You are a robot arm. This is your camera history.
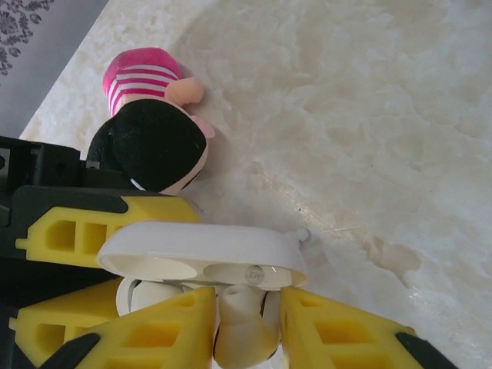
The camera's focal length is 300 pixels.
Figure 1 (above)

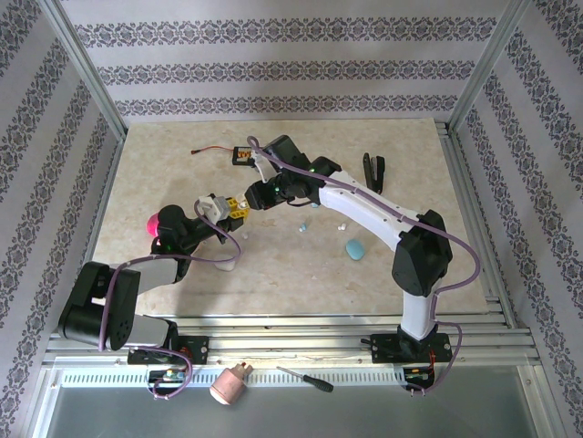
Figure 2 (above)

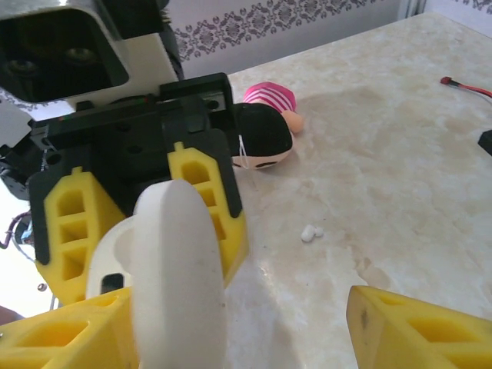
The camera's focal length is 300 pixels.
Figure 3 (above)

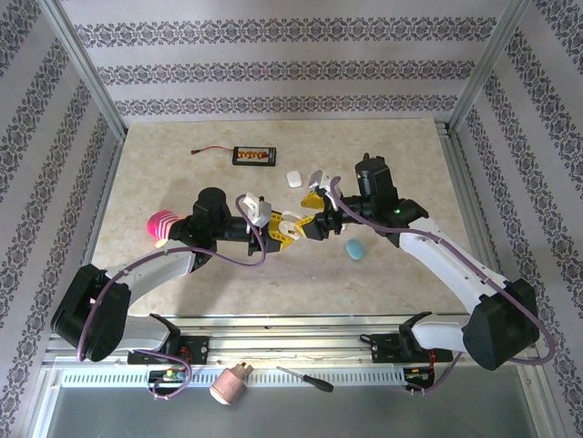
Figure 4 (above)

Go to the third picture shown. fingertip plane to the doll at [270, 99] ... 40.6 cm
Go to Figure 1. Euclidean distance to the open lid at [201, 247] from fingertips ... 2.7 cm
